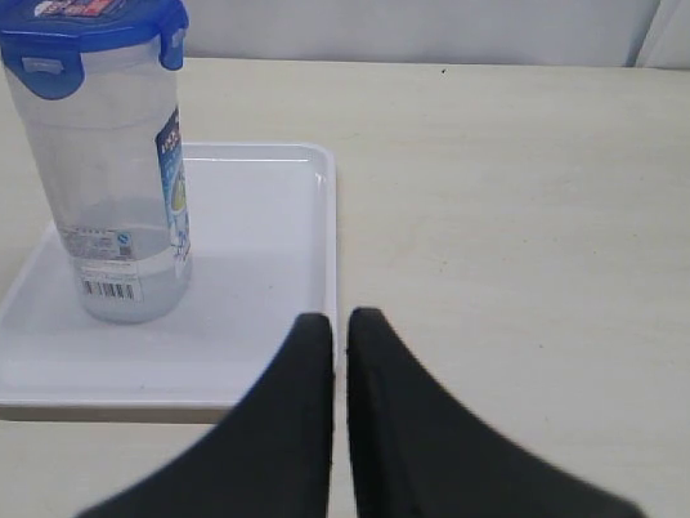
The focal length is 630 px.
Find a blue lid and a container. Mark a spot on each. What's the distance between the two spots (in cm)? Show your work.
Blue lid: pixel (45, 22), depth ≈ 26.3 cm
Container: pixel (88, 48), depth ≈ 25.8 cm
Gap across the image ≈ 2.2 cm
Depth gap = 26.3 - 25.8 = 0.5 cm
Total distance = √(gap across the image² + depth gap²) = √(2.2² + 0.5²) = 2.3 cm
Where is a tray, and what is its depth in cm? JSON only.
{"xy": [259, 199], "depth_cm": 48.8}
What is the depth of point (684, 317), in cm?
39.0
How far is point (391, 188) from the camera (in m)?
0.503
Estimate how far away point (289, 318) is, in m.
0.383
